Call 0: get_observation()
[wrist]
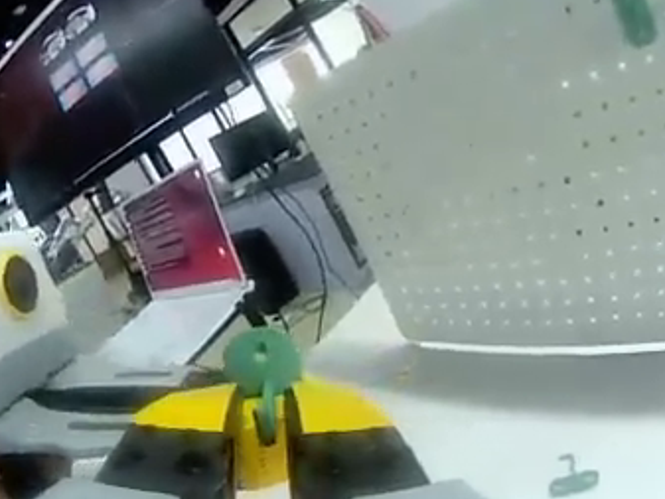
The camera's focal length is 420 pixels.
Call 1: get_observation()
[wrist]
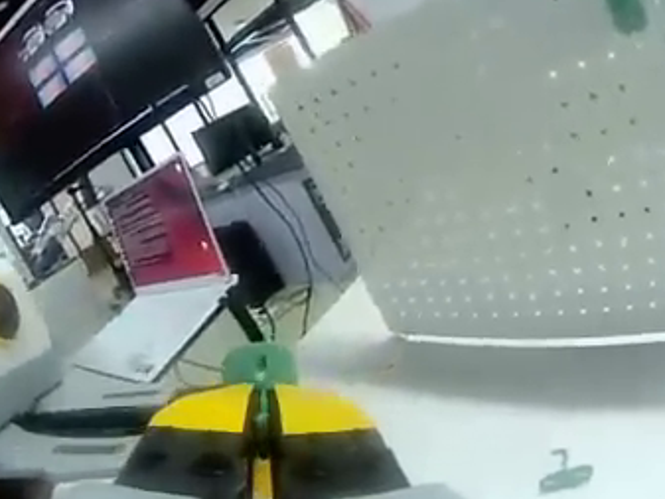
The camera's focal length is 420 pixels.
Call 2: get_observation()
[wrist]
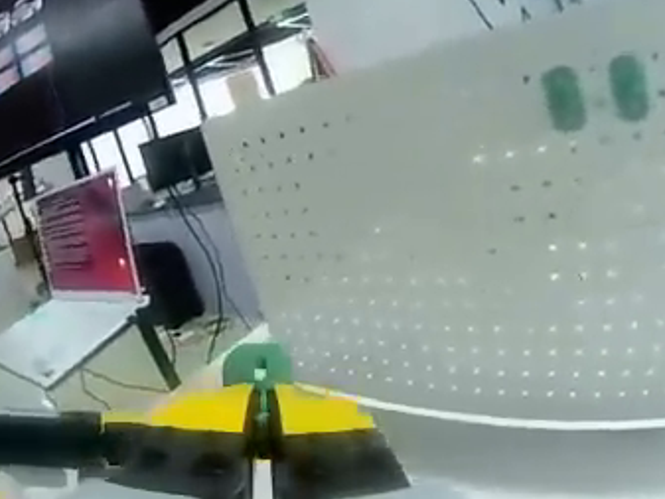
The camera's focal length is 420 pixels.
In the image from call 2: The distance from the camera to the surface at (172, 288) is 257.0 centimeters.
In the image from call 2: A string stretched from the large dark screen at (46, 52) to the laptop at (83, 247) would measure 38.6 centimeters.
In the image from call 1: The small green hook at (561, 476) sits 27.8 centimeters from the camera.
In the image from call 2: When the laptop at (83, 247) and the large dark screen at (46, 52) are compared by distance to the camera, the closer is the large dark screen.
